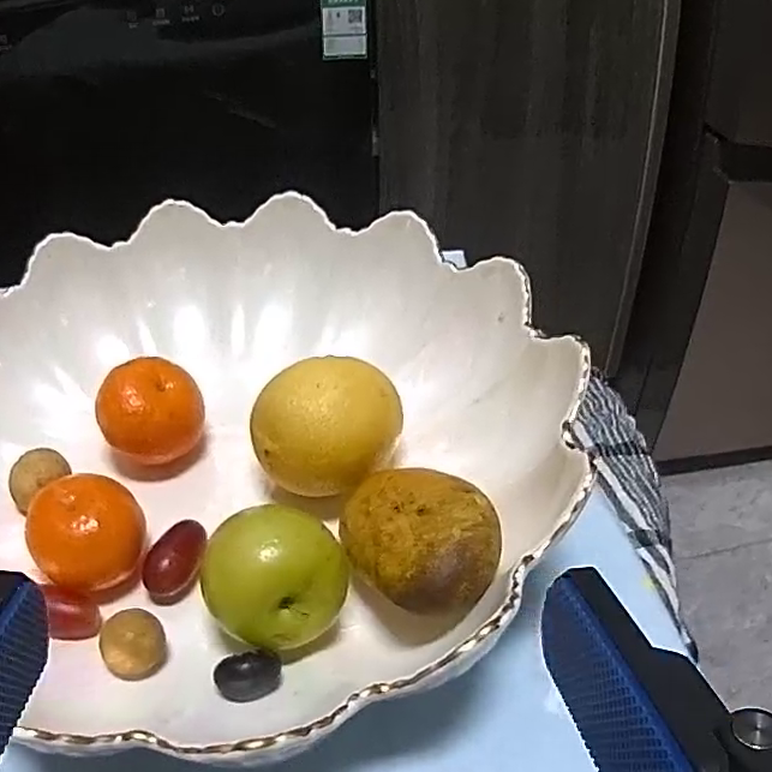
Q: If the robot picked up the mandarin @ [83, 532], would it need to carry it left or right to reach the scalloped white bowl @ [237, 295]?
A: right
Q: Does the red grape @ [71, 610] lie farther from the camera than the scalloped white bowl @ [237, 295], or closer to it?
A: closer
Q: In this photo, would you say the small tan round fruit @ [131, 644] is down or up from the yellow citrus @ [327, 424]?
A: down
